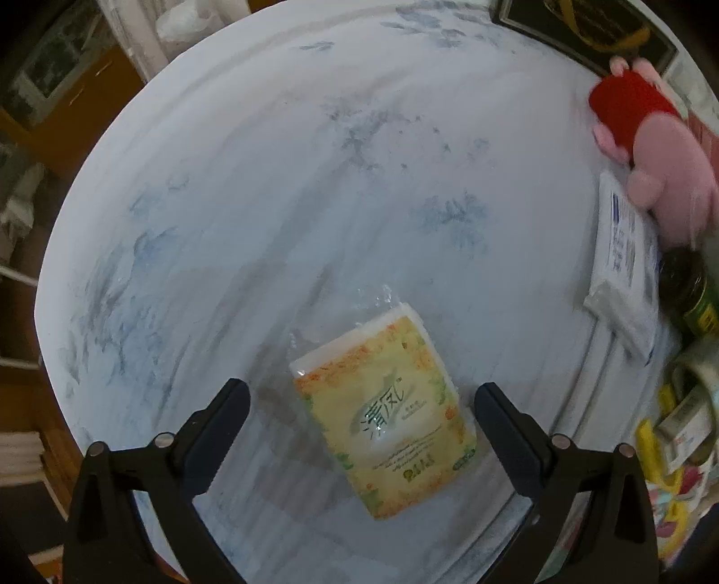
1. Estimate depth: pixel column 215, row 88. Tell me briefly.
Approximately 14.9 cm.
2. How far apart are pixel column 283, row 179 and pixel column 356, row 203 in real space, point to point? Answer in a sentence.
It comes to 4.0 cm.
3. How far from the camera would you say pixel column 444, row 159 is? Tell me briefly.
Maybe 12.8 cm.
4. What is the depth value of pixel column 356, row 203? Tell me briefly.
12.0 cm from the camera.
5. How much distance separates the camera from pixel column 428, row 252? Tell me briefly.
Somewhere near 11.5 cm.
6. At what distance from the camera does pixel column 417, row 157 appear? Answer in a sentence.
I'd say 12.8 cm.
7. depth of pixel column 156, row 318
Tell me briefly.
Looks like 10.9 cm.
